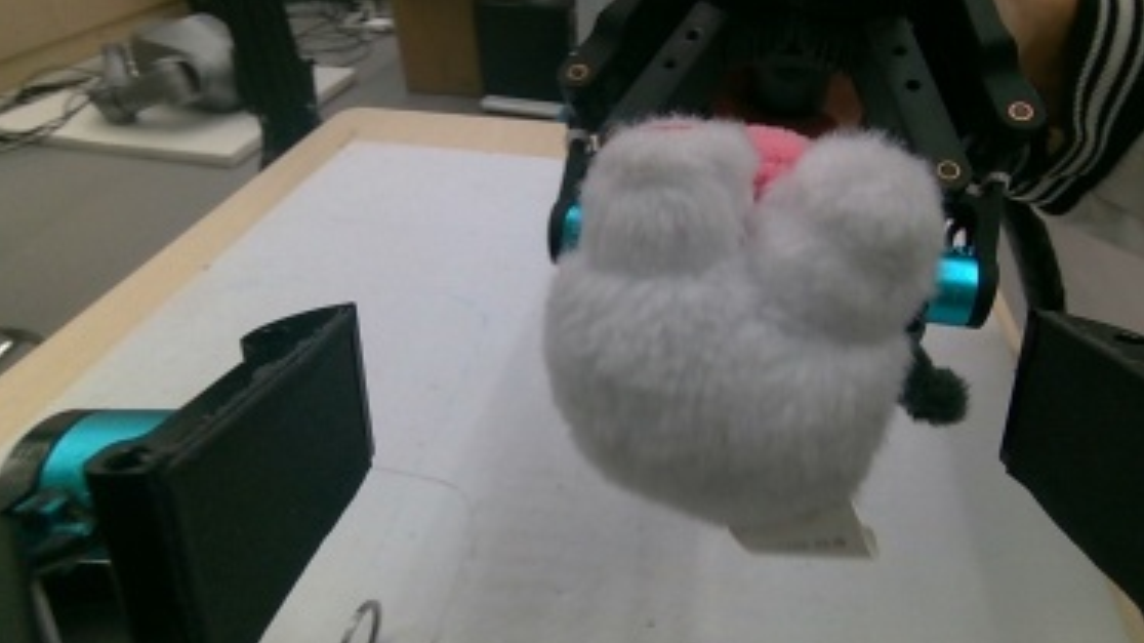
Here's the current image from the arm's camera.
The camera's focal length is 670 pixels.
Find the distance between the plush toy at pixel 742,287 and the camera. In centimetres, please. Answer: 8 cm
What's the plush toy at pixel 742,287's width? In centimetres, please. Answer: 4 cm
